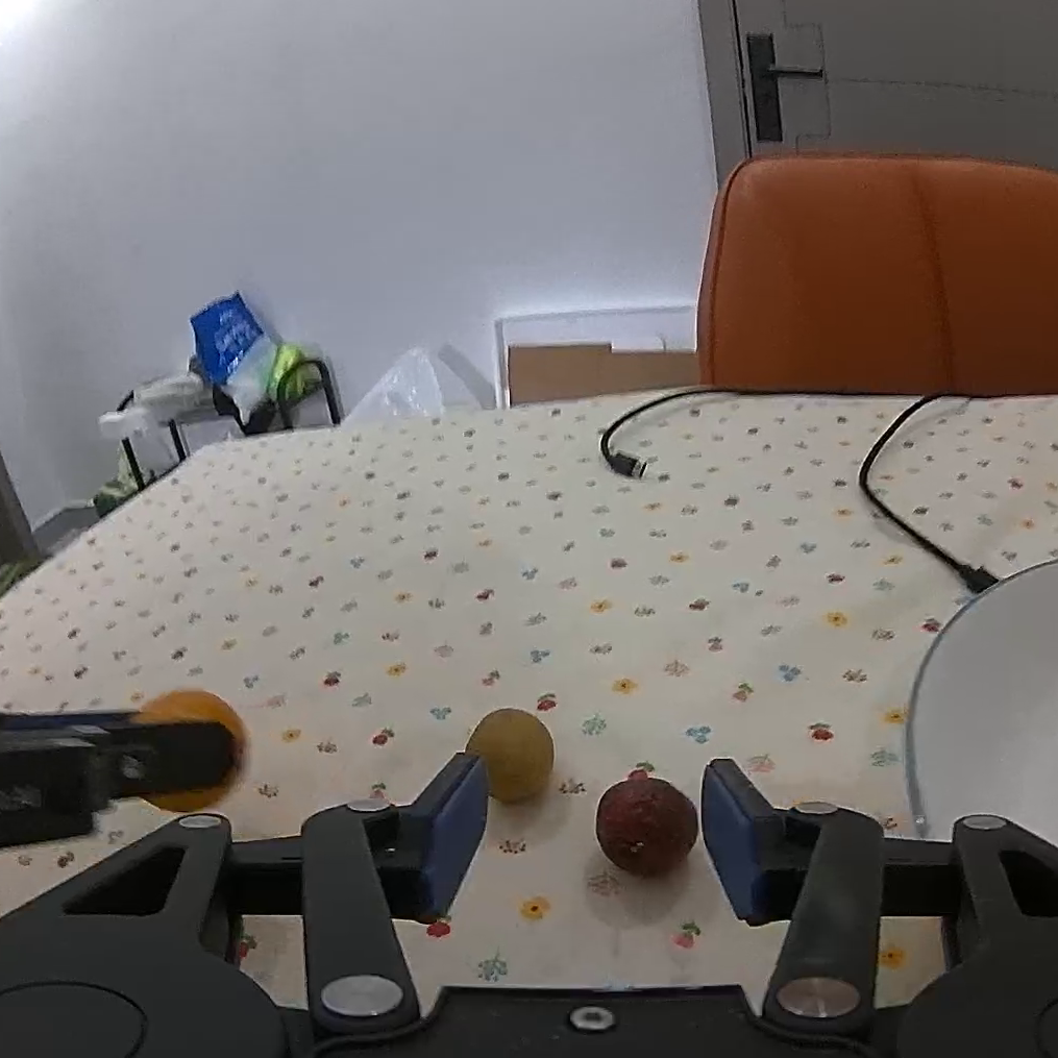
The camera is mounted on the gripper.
Query: Relative to the white bowl at pixel (x=1040, y=629), is the camera's pointing error a leftward one?
Result: yes
Query: To drag the white bowl at pixel (x=1040, y=629) toward the middle of the image, which side of it do you hold, right or left?
Result: left
